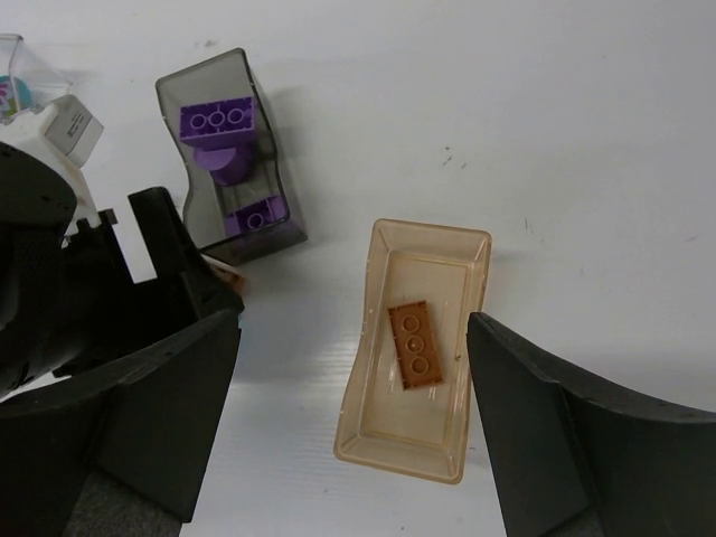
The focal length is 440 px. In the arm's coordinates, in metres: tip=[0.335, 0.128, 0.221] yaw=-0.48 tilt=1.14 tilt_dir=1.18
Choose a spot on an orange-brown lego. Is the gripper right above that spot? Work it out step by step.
Orange-brown lego: at (418, 360)
Spot straight below the gripper: (407, 355)
Gap right in the picture: about 0.009 m
Gap up in the picture: about -0.003 m
Picture right, in the arm's axes = (cos(yaw), sin(yaw)) = (cos(-0.48), sin(-0.48)) = (0.887, -0.462)
Picture up, in the arm's axes = (-sin(yaw), cos(yaw)) = (0.462, 0.887)
Move = gap right * picture right + gap up * picture up = 0.009 * (0.887, -0.462) + (-0.003) * (0.462, 0.887) = (0.007, -0.007) m
New position = tip + move = (0.335, 0.128) + (0.007, -0.007) = (0.342, 0.121) m
Length of the move = sqrt(0.007^2 + (-0.007)^2) = 0.010 m
Lined up (within 0.02 m)? 0.010 < 0.02, so yes
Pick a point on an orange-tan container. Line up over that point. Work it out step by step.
Orange-tan container: at (396, 430)
Spot straight below the gripper: (407, 355)
Gap right in the picture: about -0.010 m
Gap up in the picture: about -0.055 m
Picture right, in the arm's axes = (cos(yaw), sin(yaw)) = (cos(-0.48), sin(-0.48)) = (0.887, -0.462)
Picture up, in the arm's axes = (-sin(yaw), cos(yaw)) = (0.462, 0.887)
Move = gap right * picture right + gap up * picture up = -0.010 * (0.887, -0.462) + (-0.055) * (0.462, 0.887) = (-0.034, -0.044) m
New position = tip + move = (0.335, 0.128) + (-0.034, -0.044) = (0.301, 0.084) m
Length of the move = sqrt((-0.034)^2 + (-0.044)^2) = 0.056 m
Lined up already (within 0.02 m)? 0.056 >= 0.02, so no
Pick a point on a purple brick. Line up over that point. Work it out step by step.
Purple brick: at (222, 123)
Spot straight below the gripper: (407, 355)
Gap right in the picture: about -0.140 m
Gap up in the picture: about 0.178 m
Picture right, in the arm's axes = (cos(yaw), sin(yaw)) = (cos(-0.48), sin(-0.48)) = (0.887, -0.462)
Picture up, in the arm's axes = (-sin(yaw), cos(yaw)) = (0.462, 0.887)
Move = gap right * picture right + gap up * picture up = -0.140 * (0.887, -0.462) + 0.178 * (0.462, 0.887) = (-0.042, 0.223) m
New position = tip + move = (0.335, 0.128) + (-0.042, 0.223) = (0.293, 0.351) m
Length of the move = sqrt((-0.042)^2 + 0.223^2) = 0.227 m
Lined up already (within 0.02 m)? 0.227 >= 0.02, so no
